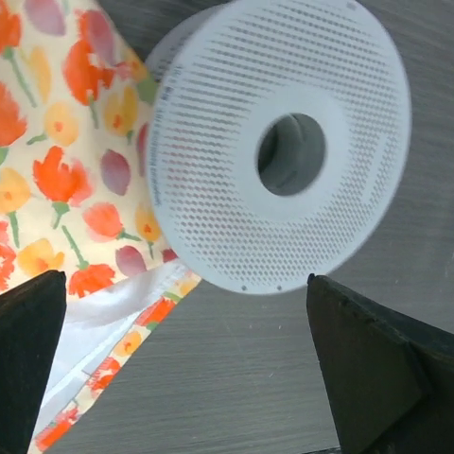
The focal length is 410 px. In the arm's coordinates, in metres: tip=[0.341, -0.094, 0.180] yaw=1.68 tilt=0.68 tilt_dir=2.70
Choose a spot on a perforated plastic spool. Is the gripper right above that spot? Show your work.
Perforated plastic spool: pixel (282, 57)
Going straight down, the gripper lands at: (102, 195)
Gap right in the image ≈ 0.100 m
Gap up in the image ≈ 0.086 m
Image right, in the arm's axes = (cos(yaw), sin(yaw)) = (cos(1.68), sin(1.68)) = (-0.109, 0.994)
Image up, in the arm's axes = (-sin(yaw), cos(yaw)) = (-0.994, -0.109)
Move = gap right × image right + gap up × image up = 0.100 × (-0.109, 0.994) + 0.086 × (-0.994, -0.109) = (-0.096, 0.090) m
Target = tip + move = (0.341, -0.094) + (-0.096, 0.090) = (0.245, -0.004) m
Length of the move = √((-0.096)² + 0.090²) = 0.132 m
Lined up (within 0.02 m)? 0.132 ≥ 0.02, so no
